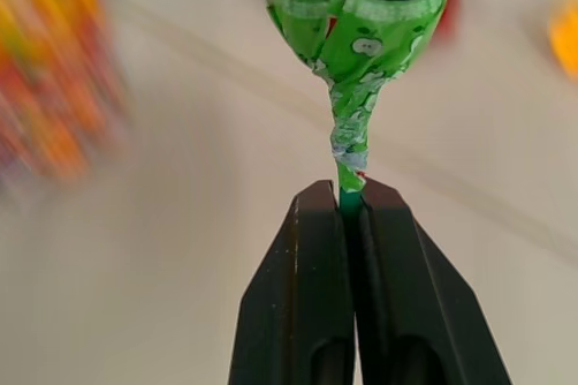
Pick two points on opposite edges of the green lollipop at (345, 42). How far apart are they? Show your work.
Physical span ≈ 2.8 cm
Opposite edges: (267, 6), (405, 70)
Span in the image = √((405 − 267)² + (70 − 6)²) = 152 px
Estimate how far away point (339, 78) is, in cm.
8.2
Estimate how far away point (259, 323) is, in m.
0.06
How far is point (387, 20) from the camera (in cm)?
7.8
